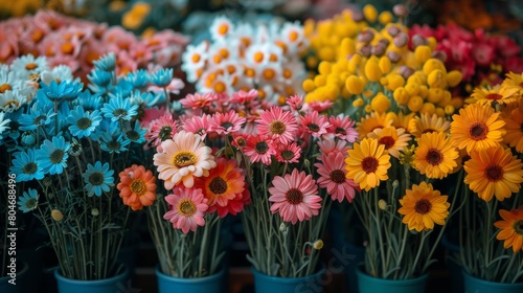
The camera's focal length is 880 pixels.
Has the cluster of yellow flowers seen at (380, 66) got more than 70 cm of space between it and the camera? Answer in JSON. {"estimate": true}
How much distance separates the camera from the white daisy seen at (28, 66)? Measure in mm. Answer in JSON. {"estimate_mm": 1381}
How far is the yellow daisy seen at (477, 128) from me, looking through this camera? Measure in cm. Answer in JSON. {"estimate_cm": 116.4}
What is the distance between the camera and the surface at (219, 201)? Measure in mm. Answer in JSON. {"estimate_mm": 1160}
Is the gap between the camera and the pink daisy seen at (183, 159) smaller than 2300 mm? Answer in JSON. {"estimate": true}
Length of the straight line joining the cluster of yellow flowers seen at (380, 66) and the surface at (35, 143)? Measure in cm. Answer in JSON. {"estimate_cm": 52.4}
